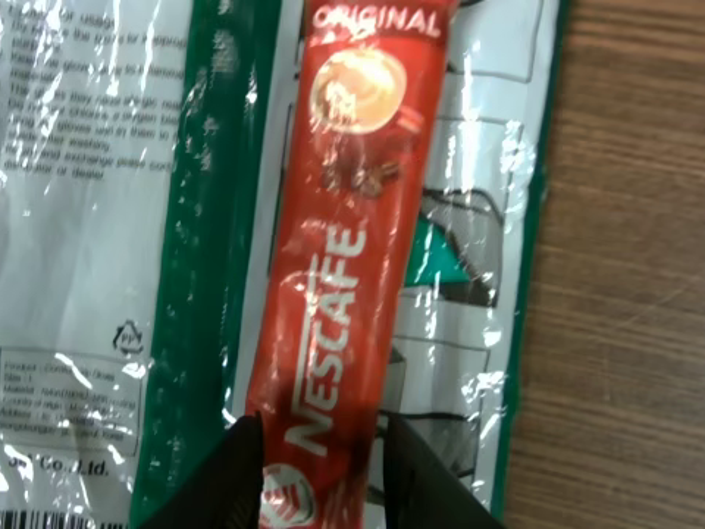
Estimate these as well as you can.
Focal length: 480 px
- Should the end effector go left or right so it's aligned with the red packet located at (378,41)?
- Right, that's it.
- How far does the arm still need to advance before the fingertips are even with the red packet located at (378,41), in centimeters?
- That'd be 2.8 cm.
